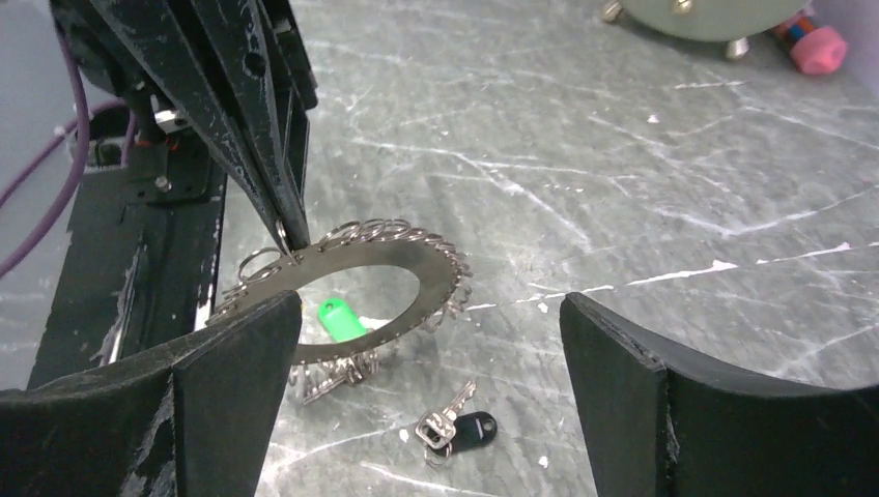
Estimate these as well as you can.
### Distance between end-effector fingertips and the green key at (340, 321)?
0.203 meters

